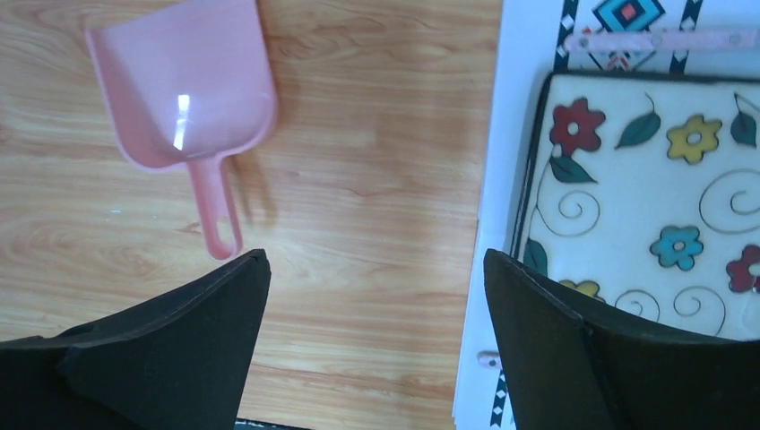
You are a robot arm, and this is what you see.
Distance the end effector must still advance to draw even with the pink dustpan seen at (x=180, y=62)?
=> 209mm
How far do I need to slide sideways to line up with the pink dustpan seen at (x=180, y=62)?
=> left: 153mm
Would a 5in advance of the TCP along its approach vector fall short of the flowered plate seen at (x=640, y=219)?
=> nope
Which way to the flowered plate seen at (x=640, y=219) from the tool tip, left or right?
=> right
